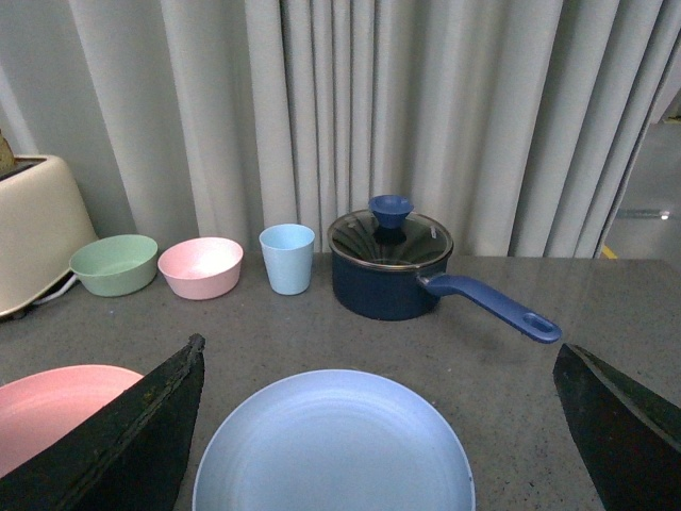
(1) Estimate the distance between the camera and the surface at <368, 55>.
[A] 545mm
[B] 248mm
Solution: A
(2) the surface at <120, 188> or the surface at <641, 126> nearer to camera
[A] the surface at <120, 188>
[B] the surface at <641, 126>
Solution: B
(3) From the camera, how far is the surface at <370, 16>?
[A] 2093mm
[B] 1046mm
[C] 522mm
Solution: C
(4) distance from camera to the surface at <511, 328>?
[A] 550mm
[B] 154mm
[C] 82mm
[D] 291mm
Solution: A
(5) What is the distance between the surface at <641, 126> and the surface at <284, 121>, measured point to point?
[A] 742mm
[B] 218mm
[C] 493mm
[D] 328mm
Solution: C
